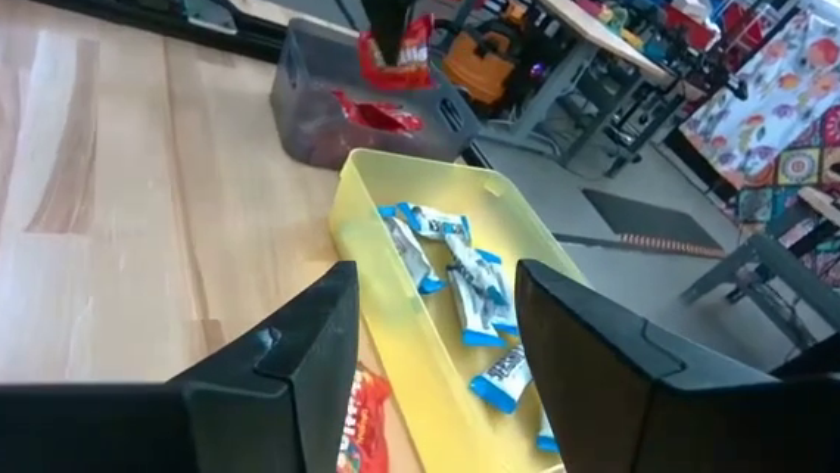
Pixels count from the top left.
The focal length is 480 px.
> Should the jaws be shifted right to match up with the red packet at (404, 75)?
No
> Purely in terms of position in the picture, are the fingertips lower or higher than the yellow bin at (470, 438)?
The fingertips are higher in the picture.
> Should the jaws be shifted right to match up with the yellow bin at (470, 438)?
Yes
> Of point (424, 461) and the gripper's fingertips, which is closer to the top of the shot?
The gripper's fingertips are closer to the top edge than point (424, 461).
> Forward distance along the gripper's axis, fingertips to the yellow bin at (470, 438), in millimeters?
Around 91mm forward.
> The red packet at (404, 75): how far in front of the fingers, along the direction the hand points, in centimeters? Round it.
Looks like 37cm.
